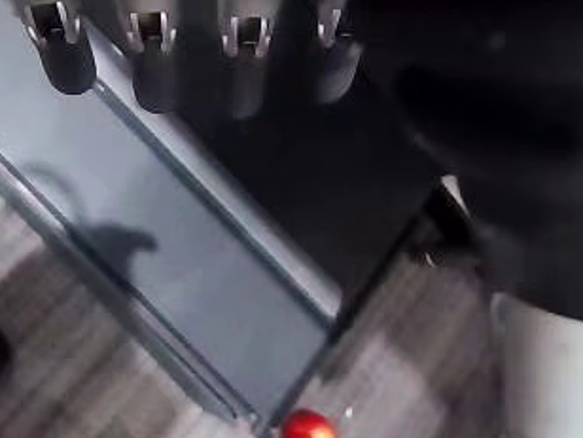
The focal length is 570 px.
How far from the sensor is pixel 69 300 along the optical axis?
554 mm

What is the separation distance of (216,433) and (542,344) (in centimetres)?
55.6

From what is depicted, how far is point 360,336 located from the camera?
720mm

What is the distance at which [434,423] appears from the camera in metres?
0.755

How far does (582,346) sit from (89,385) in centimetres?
53.0

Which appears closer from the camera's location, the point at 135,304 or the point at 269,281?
the point at 135,304

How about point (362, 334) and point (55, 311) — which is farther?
point (362, 334)

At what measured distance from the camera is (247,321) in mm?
465

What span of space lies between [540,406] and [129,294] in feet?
1.175

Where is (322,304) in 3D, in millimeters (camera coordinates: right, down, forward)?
(26, 71, 486)

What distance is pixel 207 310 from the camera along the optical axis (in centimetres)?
45.2

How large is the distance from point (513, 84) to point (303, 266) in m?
0.415

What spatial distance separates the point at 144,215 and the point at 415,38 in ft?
1.302

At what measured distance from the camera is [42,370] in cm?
52.9

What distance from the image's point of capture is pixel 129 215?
44.2 centimetres

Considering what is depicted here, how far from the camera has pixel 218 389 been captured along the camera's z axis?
44.7 cm

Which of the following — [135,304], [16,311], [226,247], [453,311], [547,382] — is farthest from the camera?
[453,311]

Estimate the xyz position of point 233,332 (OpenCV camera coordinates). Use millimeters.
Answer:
(-46, 91, 458)

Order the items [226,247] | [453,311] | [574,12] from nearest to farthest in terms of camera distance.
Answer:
[574,12]
[226,247]
[453,311]

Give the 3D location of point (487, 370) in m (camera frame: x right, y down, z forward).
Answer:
(0.262, 0.205, 0.814)

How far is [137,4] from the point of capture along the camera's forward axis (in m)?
0.131

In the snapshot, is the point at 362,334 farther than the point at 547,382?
Yes

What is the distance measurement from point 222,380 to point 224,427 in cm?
19.0
